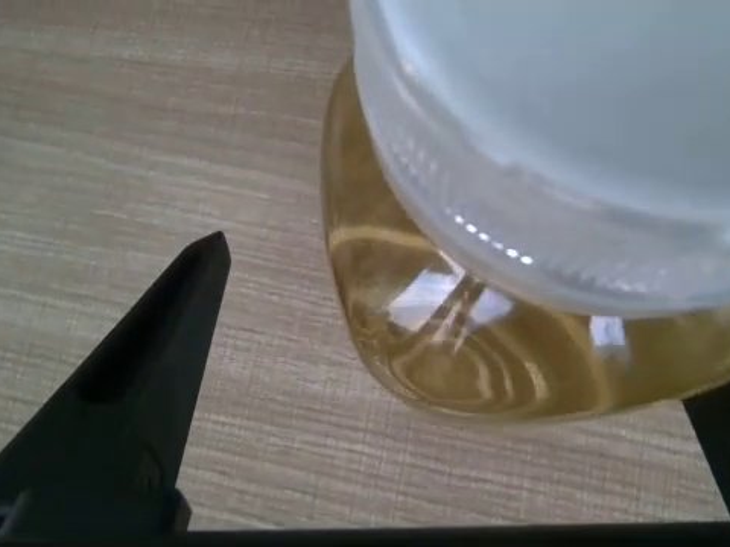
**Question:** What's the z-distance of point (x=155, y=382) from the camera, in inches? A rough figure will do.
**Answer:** roughly 3 inches

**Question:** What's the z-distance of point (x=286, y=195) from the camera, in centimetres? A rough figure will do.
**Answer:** roughly 22 centimetres

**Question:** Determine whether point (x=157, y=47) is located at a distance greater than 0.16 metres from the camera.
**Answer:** yes

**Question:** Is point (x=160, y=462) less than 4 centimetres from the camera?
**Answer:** no

